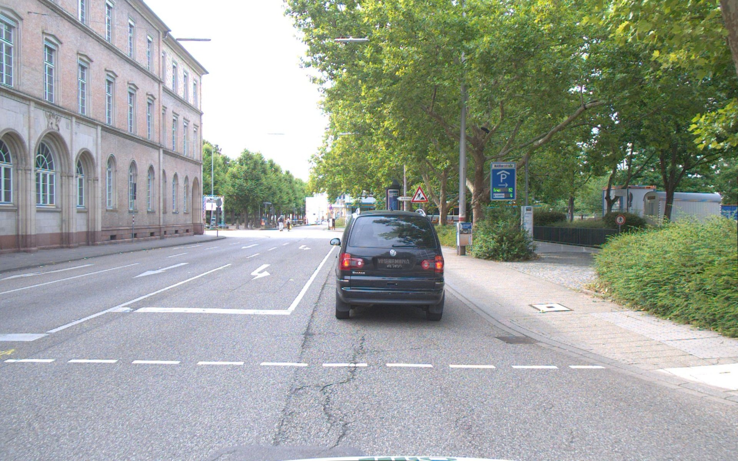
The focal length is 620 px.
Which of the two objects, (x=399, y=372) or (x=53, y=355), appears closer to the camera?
(x=399, y=372)

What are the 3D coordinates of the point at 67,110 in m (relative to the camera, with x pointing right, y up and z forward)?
(-13.80, 4.97, 27.88)

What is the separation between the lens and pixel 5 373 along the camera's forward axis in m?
6.40

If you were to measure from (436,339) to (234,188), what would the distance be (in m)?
70.5

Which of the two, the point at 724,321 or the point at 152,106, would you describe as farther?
the point at 152,106

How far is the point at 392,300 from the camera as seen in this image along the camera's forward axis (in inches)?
355

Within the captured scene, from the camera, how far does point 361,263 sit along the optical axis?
29.7 feet

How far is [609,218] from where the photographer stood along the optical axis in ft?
99.7

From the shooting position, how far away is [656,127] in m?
28.1

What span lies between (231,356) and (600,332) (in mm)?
5258

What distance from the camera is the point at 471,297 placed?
42.9ft

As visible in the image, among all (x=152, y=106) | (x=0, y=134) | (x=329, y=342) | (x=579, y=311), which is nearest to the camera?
(x=329, y=342)

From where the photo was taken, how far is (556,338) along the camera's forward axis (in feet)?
28.9

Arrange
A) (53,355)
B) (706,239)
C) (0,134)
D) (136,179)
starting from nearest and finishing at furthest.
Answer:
(53,355) < (706,239) < (0,134) < (136,179)

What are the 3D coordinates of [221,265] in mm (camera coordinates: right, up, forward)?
(-4944, -1200, 20000)

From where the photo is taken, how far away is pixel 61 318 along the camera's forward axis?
32.2 ft

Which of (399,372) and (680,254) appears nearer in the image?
(399,372)

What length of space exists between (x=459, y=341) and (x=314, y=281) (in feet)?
25.5

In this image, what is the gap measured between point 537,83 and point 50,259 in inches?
712

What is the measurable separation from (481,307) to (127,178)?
28726 mm

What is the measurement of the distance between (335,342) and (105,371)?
296cm

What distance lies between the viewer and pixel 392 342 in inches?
332

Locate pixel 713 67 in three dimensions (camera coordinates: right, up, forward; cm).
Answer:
(517, 231, 947)
